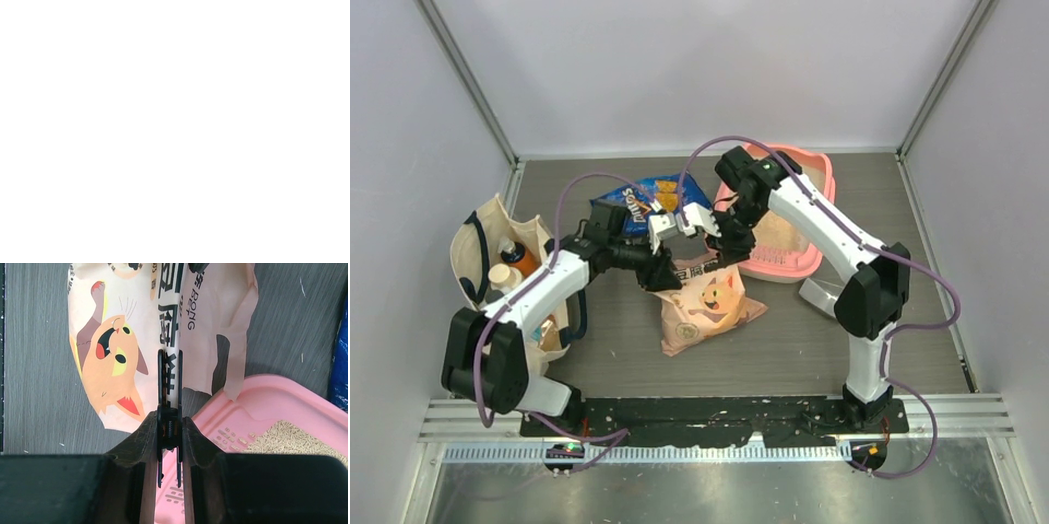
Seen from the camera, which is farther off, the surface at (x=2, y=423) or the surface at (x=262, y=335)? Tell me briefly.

That's the surface at (x=2, y=423).

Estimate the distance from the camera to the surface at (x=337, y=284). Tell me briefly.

About 26.7cm from the camera.

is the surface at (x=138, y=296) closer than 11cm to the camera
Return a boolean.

False

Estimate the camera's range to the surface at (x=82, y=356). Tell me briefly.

That's 21.0cm.

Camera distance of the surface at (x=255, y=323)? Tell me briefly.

Depth: 28.4cm.

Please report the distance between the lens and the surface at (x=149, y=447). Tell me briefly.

It's roughly 8.8cm from the lens.

